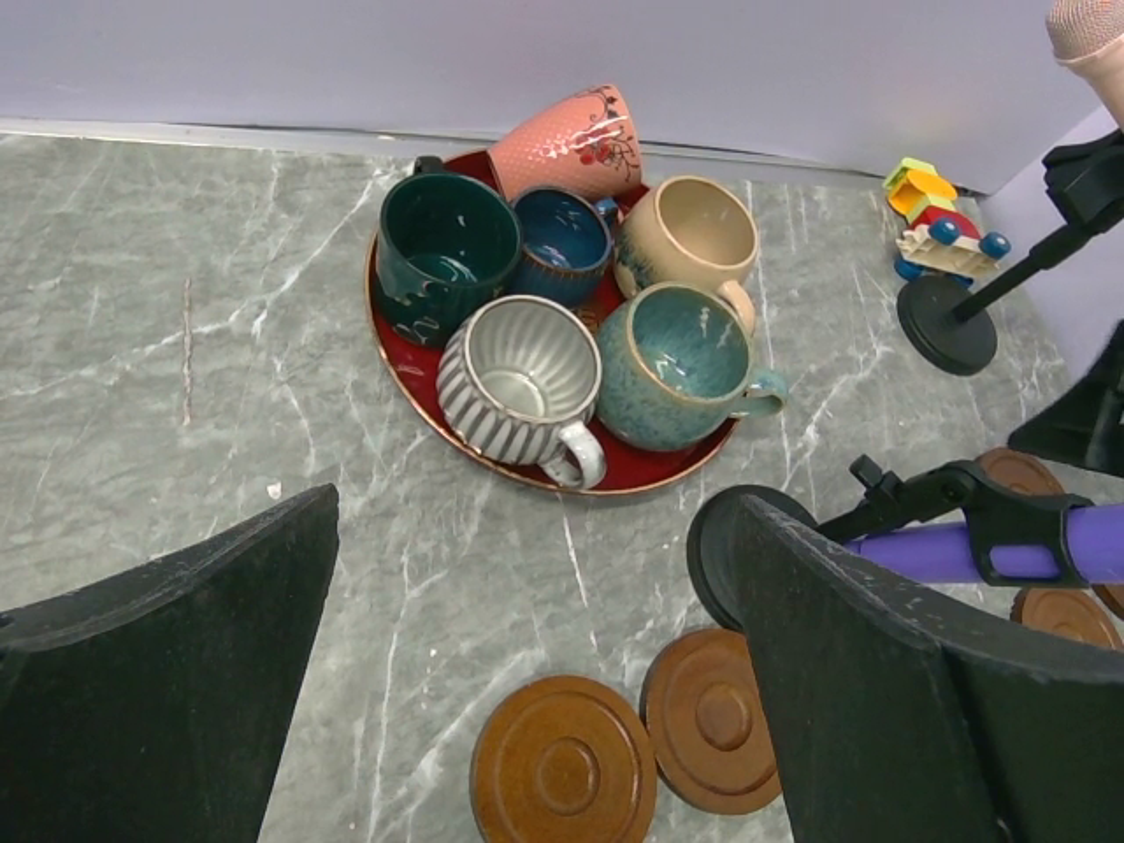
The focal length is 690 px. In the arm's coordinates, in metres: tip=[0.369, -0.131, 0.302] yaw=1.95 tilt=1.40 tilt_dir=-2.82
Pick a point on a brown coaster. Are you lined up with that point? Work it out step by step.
Brown coaster: pixel (564, 763)
Going straight down, the gripper lands at: (386, 687)
Error right in the image ≈ 0.103 m
Error up in the image ≈ -0.035 m
Image right, in the arm's axes = (cos(yaw), sin(yaw)) = (cos(1.95), sin(1.95)) = (-0.370, 0.929)
Image up, in the arm's axes = (-sin(yaw), cos(yaw)) = (-0.929, -0.370)
Move = error right · image right + error up · image up = 0.103 · (-0.370, 0.929) + (-0.035) · (-0.929, -0.370) = (-0.006, 0.109) m
Target = tip + move = (0.369, -0.131) + (-0.006, 0.109) = (0.363, -0.022) m
Length of the move = √((-0.006)² + 0.109²) = 0.109 m
Lined up (within 0.02 m)? 0.109 ≥ 0.02, so no
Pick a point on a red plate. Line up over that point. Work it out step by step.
Red plate: pixel (638, 469)
Going straight down, the gripper lands at: (386, 687)
Error right in the image ≈ 0.152 m
Error up in the image ≈ 0.152 m
Image right, in the arm's axes = (cos(yaw), sin(yaw)) = (cos(1.95), sin(1.95)) = (-0.370, 0.929)
Image up, in the arm's axes = (-sin(yaw), cos(yaw)) = (-0.929, -0.370)
Move = error right · image right + error up · image up = 0.152 · (-0.370, 0.929) + 0.152 · (-0.929, -0.370) = (-0.197, 0.085) m
Target = tip + move = (0.369, -0.131) + (-0.197, 0.085) = (0.172, -0.046) m
Length of the move = √((-0.197)² + 0.085²) = 0.215 m
Lined up already (within 0.02 m)? 0.215 ≥ 0.02, so no
